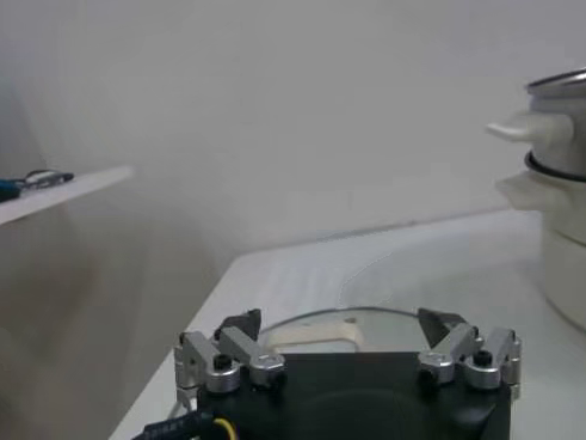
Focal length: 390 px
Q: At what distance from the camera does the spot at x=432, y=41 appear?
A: 60.8 cm
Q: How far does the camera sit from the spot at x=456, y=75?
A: 61.7 cm
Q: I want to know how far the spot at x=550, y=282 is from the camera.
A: 36.5 cm
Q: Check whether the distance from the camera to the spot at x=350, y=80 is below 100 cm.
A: yes
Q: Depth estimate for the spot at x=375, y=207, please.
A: 70.1 cm
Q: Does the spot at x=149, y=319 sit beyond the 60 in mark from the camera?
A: no
